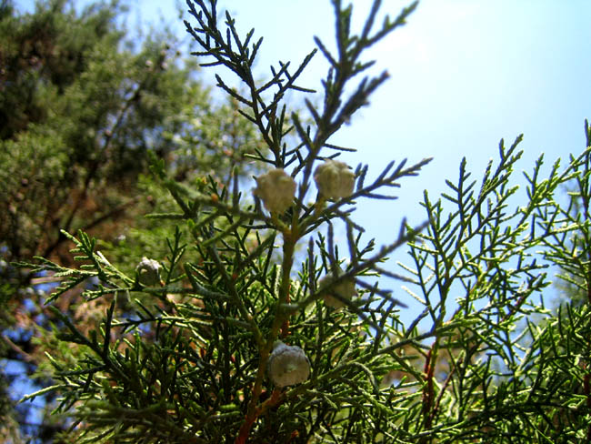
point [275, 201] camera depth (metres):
0.206
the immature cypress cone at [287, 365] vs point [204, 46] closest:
immature cypress cone at [287, 365]
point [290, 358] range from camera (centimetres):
21.7
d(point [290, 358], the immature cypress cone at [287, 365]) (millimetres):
2
